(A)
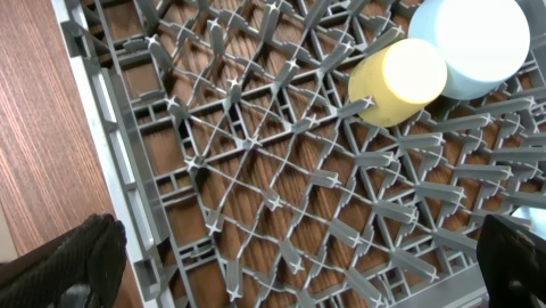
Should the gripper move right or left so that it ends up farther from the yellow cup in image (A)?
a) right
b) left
b
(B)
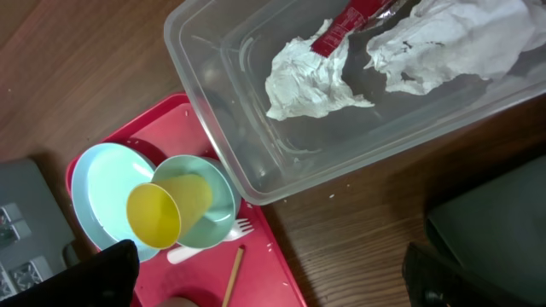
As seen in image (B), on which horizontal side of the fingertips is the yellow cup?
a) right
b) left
b
